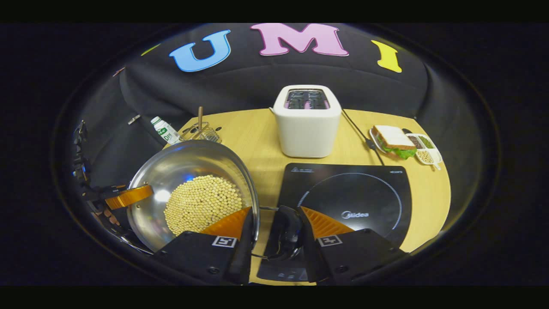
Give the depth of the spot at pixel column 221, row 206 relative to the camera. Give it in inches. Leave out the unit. 7
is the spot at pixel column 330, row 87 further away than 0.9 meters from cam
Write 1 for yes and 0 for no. 0
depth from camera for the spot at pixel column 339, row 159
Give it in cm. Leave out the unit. 28
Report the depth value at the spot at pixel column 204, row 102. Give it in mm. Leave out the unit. 573
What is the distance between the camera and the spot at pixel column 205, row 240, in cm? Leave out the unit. 6
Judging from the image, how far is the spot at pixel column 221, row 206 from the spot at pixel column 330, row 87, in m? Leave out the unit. 0.60
